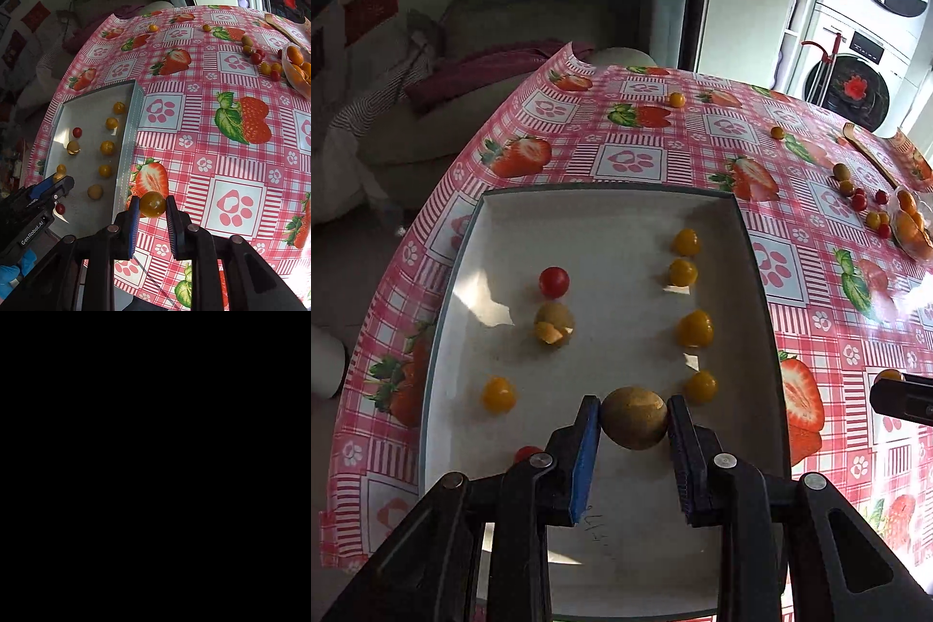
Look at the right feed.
Which is further off, the strawberry tablecloth seen at (825, 288) or the brown kiwi seen at (634, 417)?
[A] the brown kiwi
[B] the strawberry tablecloth
[B] the strawberry tablecloth
Distance from camera to the red cherry tomato seen at (554, 281): does it exceed 4.4 inches?
[A] Yes
[B] No
[A] Yes
Which is at less depth: the white tray seen at (612, 210) or pixel (757, 449)?
[A] the white tray seen at (612, 210)
[B] pixel (757, 449)
[B] pixel (757, 449)
